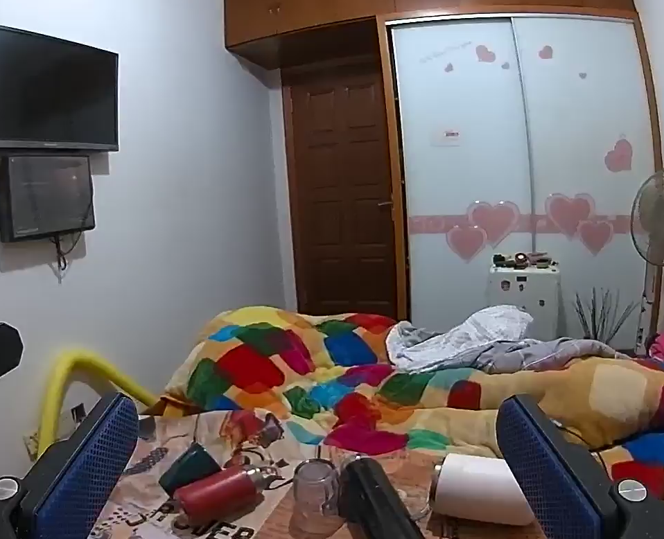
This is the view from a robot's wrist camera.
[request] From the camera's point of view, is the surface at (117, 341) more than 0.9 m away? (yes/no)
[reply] Yes.
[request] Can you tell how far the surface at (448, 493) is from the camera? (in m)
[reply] 0.458 m.
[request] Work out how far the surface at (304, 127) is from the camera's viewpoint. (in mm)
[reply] 3132 mm.
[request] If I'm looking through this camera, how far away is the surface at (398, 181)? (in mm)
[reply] 2342 mm.
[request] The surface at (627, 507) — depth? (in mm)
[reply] 64 mm.
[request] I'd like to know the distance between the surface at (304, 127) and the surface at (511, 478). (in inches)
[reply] 119.4 in.
